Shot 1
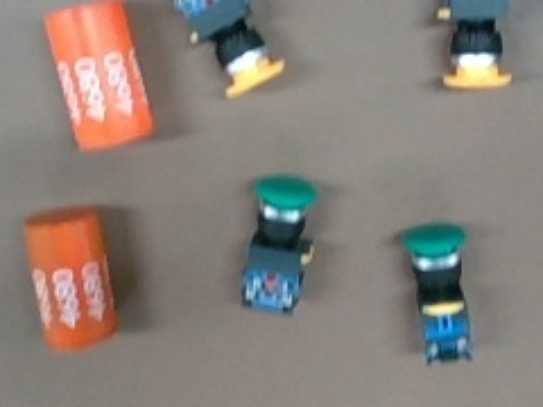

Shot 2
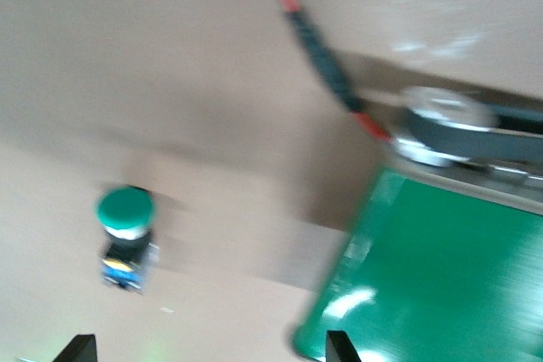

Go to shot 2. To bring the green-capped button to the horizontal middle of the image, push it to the right.
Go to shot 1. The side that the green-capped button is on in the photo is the right.
